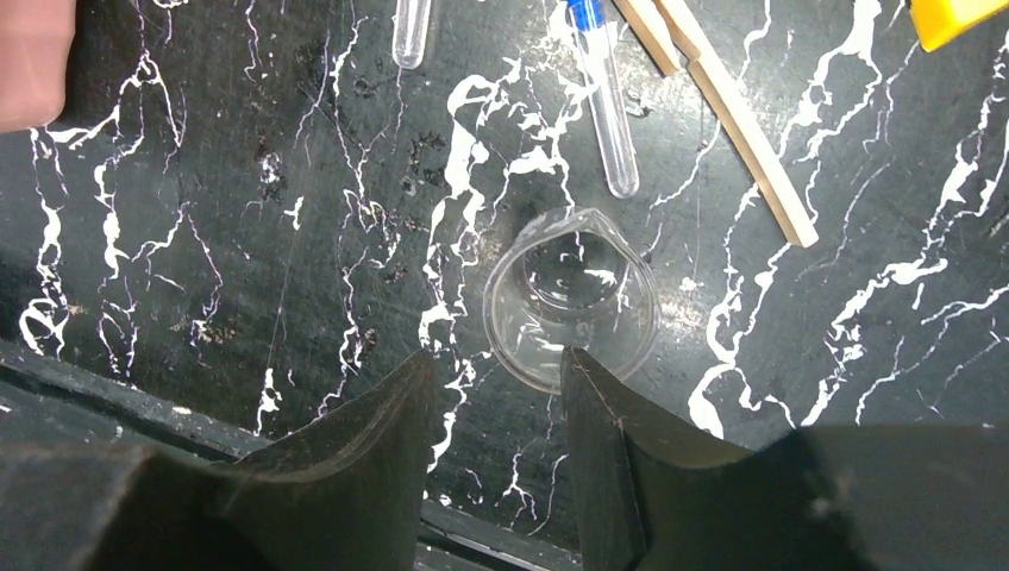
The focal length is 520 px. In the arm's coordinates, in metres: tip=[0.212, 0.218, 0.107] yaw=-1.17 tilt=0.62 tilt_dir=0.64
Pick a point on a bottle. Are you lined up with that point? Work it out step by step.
Bottle: pixel (30, 36)
Where the gripper would land if lowered straight down: (517, 275)
Error right in the image ~ -0.190 m
Error up in the image ~ 0.099 m
Image right, in the arm's axes = (cos(yaw), sin(yaw)) = (cos(-1.17), sin(-1.17)) = (0.390, -0.921)
Image up, in the arm's axes = (-sin(yaw), cos(yaw)) = (0.921, 0.390)
Move = error right * image right + error up * image up = -0.190 * (0.390, -0.921) + 0.099 * (0.921, 0.390) = (0.017, 0.214) m
Goal = tip + move = (0.212, 0.218) + (0.017, 0.214) = (0.229, 0.432) m
Length of the move = sqrt(0.017**2 + 0.214**2) = 0.215 m
Lined up (within 0.02 m)? 0.215 >= 0.02, so no
